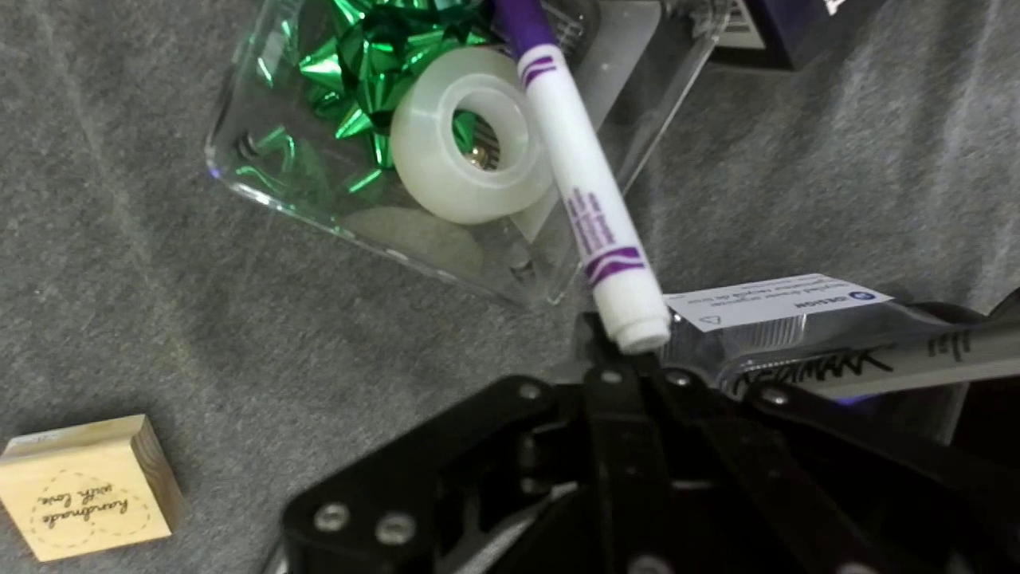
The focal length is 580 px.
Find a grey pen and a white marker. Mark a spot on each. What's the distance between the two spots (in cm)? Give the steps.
Grey pen: pixel (892, 359), depth ≈ 17.9 cm
White marker: pixel (586, 175), depth ≈ 15.3 cm
Gap across the image ≈ 11.0 cm
Depth gap = 17.9 − 15.3 = 2.6 cm
Distance = √(gap across the image² + depth gap²) = √(11.0² + 2.6²) = 11.3 cm
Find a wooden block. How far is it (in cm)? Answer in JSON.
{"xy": [88, 495], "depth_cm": 23.0}
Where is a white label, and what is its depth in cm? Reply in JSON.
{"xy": [781, 298], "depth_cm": 24.4}
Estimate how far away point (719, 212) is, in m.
0.258
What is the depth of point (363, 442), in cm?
27.3
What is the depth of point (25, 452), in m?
0.226
